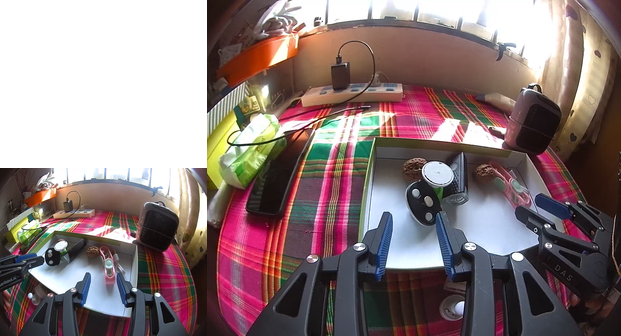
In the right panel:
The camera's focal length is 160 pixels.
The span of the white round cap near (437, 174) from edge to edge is 3 cm.
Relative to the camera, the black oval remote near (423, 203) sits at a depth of 15 cm.
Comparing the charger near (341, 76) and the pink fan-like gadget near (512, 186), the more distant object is the charger.
